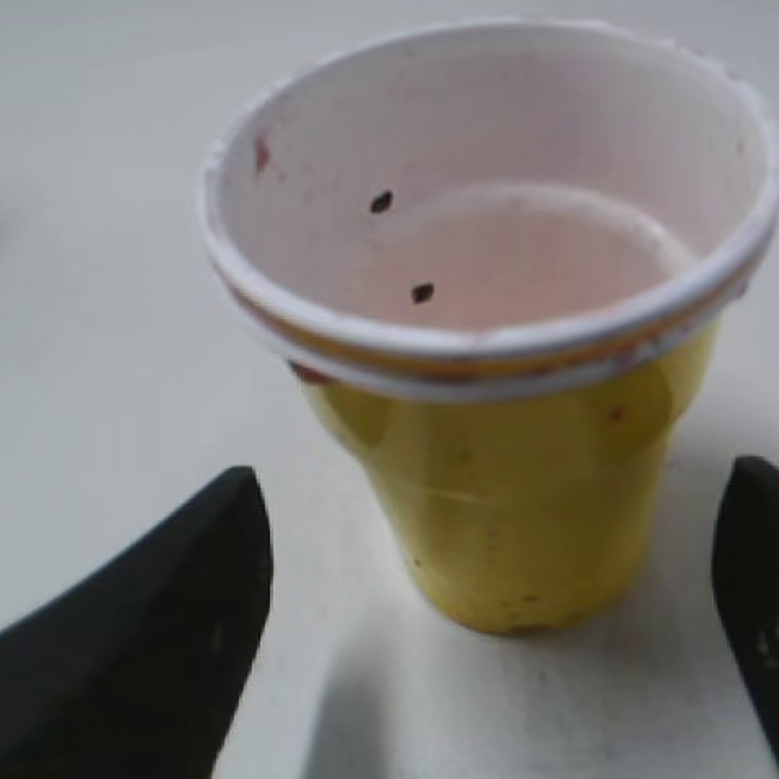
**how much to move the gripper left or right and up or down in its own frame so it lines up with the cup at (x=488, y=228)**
It's 0.1 cm left and 3.7 cm up.

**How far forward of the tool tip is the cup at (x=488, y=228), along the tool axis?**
That'd be 3.6 cm.

